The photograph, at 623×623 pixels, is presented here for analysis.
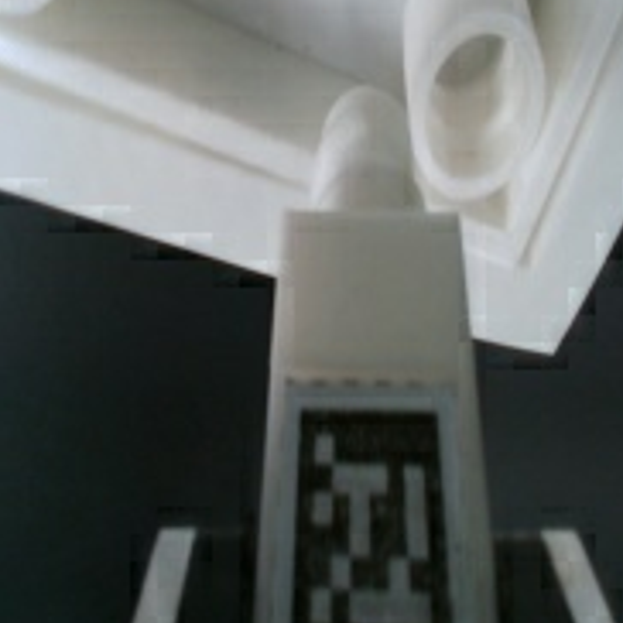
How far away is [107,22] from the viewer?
142 mm

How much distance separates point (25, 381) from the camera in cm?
22.7

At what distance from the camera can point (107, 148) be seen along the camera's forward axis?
0.473ft

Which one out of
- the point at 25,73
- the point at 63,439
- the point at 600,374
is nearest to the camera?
the point at 25,73

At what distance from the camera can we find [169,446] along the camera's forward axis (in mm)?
245

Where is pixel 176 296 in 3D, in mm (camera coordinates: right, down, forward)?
(-51, -3, 205)

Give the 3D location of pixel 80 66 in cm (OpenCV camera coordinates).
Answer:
(-5.7, -3.4, 13.5)

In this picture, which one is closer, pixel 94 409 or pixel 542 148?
pixel 542 148

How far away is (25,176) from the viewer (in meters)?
0.148

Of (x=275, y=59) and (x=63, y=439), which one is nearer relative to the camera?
(x=275, y=59)

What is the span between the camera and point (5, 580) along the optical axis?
297 mm

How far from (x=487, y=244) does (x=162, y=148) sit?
9.2 centimetres

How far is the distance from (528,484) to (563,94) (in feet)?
0.479

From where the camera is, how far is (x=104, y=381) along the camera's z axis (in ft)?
0.743

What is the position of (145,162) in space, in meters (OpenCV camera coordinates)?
(-0.044, -0.022, 0.145)

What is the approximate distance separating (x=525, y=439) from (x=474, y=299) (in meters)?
0.094

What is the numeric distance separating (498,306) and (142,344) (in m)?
0.135

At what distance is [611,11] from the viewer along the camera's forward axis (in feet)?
0.406

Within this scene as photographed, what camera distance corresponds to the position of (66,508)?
0.267m

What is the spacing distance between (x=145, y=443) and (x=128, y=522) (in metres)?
0.040

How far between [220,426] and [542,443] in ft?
0.466

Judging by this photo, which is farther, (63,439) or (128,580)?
(128,580)

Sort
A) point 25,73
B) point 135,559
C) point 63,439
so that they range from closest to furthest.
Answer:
point 25,73
point 63,439
point 135,559
